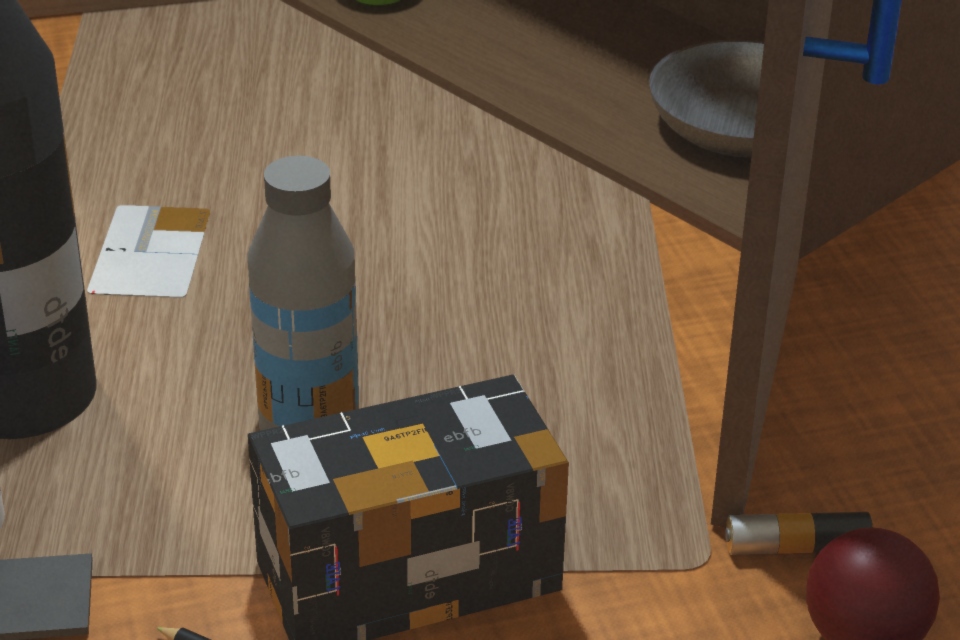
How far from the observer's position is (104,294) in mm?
1073

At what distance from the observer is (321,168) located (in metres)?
0.906

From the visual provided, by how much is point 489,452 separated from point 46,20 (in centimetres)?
60.8

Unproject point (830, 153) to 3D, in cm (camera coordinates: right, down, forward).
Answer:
(19.1, -9.1, 108.2)

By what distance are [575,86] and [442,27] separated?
113mm

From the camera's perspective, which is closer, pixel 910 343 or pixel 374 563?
pixel 374 563

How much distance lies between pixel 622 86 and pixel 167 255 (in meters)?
0.318

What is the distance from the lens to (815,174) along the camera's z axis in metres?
1.080

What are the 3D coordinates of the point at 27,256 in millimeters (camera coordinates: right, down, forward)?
(-209, -29, 919)

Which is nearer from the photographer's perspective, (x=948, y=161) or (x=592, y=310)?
(x=592, y=310)

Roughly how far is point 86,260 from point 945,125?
0.500m

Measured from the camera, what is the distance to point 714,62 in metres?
1.230

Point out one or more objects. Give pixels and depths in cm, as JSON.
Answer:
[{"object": "ball", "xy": [872, 588], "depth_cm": 83.2}, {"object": "battery", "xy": [789, 531], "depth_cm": 90.8}]

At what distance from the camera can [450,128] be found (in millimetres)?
1216

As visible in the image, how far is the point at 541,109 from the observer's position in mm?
1220

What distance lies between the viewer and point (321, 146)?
119.7 centimetres

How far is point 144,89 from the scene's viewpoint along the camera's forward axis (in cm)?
124.8

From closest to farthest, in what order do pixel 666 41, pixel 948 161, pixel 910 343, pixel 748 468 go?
pixel 748 468, pixel 910 343, pixel 948 161, pixel 666 41
